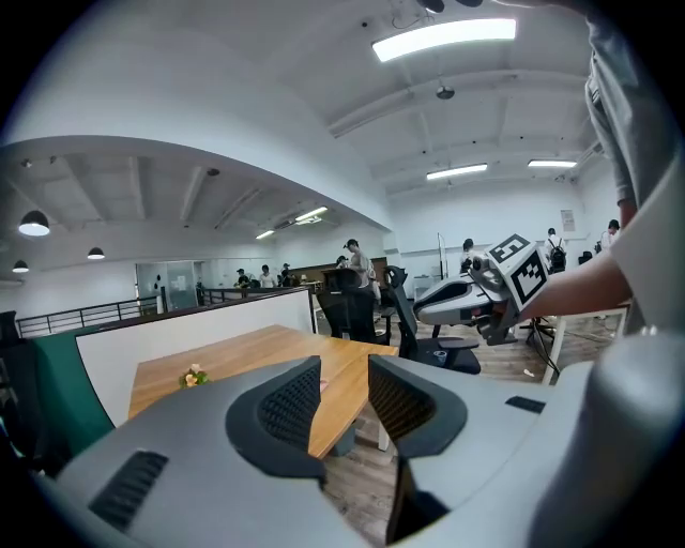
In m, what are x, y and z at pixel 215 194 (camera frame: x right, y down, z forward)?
(-3.278, -2.212, 3.328)

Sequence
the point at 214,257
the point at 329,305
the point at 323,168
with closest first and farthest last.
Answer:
the point at 329,305 → the point at 323,168 → the point at 214,257

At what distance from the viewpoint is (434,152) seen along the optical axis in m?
2.609

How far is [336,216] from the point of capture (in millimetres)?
5120

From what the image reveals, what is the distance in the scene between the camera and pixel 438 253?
397.0cm

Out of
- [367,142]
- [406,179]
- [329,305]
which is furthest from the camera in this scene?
[406,179]

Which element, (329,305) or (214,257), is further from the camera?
(214,257)

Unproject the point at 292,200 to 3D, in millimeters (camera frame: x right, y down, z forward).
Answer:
(-1463, -2357, 4502)

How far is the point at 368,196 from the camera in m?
3.212

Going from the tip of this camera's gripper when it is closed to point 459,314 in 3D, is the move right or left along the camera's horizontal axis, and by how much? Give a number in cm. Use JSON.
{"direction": "right", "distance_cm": 15.1}

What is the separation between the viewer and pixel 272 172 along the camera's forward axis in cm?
135.0

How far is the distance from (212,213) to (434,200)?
672.4 centimetres

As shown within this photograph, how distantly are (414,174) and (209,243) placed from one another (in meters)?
6.676

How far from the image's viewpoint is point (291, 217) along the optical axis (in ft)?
16.601

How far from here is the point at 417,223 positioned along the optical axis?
4.109 metres

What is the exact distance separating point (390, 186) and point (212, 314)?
4.754 m

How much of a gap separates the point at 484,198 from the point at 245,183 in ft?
19.496

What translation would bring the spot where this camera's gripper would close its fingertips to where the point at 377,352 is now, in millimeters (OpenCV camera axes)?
(160, 293, 601)

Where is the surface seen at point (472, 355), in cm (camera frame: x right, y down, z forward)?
(96.9, 57.1, 93.9)

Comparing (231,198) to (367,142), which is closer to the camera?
(367,142)

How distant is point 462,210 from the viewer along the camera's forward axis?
3445 millimetres

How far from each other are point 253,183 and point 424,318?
4.505 m

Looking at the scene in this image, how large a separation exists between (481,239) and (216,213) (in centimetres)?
783.4

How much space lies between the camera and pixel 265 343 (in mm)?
910

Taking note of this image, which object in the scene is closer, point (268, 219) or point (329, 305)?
point (329, 305)

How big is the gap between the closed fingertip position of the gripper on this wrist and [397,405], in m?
0.048

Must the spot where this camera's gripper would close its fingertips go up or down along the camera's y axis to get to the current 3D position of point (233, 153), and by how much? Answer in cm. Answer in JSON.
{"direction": "up", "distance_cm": 111.2}
